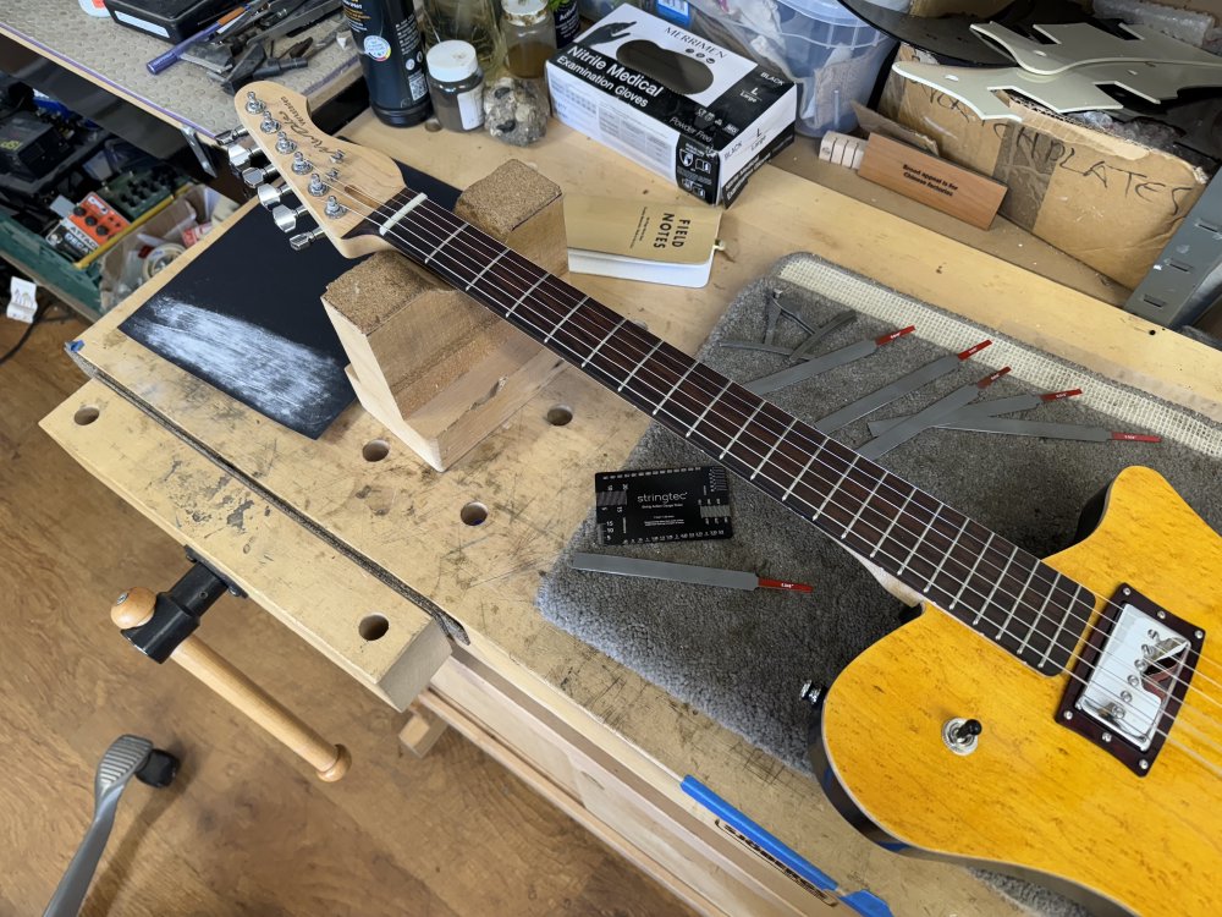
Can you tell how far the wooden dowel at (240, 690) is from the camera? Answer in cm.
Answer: approximately 84.7 centimeters
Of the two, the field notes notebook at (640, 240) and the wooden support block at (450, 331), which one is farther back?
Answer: the field notes notebook
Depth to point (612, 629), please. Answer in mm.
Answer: approximately 670 millimeters
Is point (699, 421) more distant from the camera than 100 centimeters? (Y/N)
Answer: N
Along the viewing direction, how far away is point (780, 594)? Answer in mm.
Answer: approximately 680 millimeters
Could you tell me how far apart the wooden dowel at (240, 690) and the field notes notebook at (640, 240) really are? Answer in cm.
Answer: approximately 47.9 centimeters
